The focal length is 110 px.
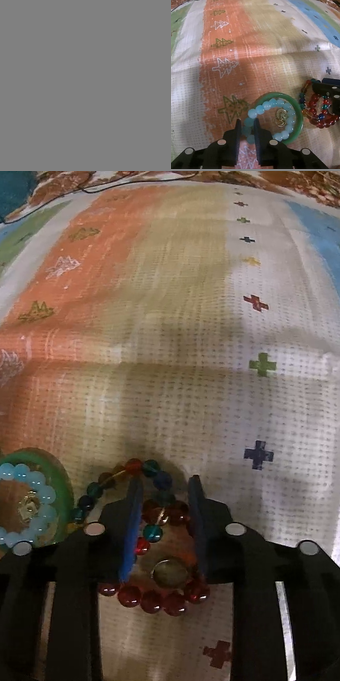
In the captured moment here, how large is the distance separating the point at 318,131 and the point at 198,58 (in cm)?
23.0

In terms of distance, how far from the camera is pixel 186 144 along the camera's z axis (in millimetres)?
102

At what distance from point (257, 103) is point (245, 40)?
12.1 centimetres

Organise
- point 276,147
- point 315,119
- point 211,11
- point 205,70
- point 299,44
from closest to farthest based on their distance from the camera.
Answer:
point 276,147 < point 315,119 < point 205,70 < point 299,44 < point 211,11

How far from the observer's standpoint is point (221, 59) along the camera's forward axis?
16.5cm

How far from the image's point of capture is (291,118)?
0.134m

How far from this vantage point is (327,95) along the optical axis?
125mm

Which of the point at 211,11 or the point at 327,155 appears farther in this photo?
the point at 211,11

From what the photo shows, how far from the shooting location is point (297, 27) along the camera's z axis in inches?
8.81

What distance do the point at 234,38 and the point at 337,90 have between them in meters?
0.192

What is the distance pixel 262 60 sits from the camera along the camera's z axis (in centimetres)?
17.0

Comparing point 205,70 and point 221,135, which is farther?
point 205,70

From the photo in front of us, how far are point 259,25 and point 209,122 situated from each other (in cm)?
21.8

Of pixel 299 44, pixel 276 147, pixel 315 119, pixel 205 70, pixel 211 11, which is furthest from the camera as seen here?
pixel 211 11

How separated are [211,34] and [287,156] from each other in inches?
9.43

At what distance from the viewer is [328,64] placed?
0.181 meters

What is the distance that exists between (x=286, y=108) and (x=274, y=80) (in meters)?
0.045

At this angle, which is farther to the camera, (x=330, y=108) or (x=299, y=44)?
(x=299, y=44)

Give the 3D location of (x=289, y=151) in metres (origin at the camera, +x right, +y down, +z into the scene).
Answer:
(0.026, 0.048, 0.063)

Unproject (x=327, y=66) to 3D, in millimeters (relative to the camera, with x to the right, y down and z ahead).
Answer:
(146, -41, 179)

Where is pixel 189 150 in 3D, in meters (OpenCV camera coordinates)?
(-0.048, 0.048, 0.056)

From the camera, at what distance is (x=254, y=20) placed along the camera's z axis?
224 mm

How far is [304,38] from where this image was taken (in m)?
0.204
